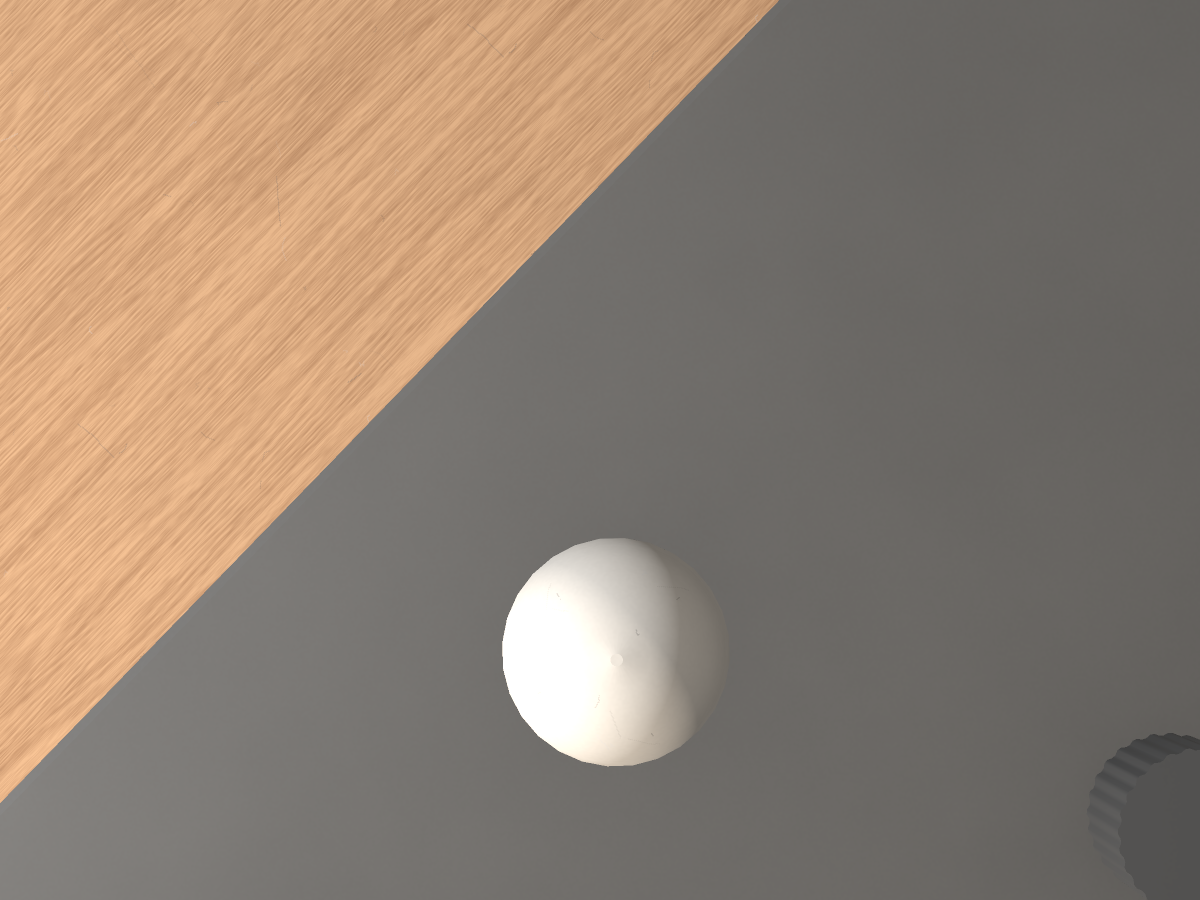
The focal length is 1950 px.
Depth comparison of pixel (452,323) and pixel (1123,759): the farther is pixel (452,323).
Pixel (662,641) lies at roughly 34.8 centimetres from the camera.
Pixel (1173,888) appears at a camera distance of 36.4 centimetres.
The 3D distance between pixel (759,639) and the ball near (616,652) comes to 5.2 centimetres.
The z-distance from the camera to the ball near (616,652) is 34.6 centimetres.
The scene depth at pixel (759,639) is 38.9 centimetres.
Looking through the camera, pixel (1121,335) is about 39.0 centimetres away.
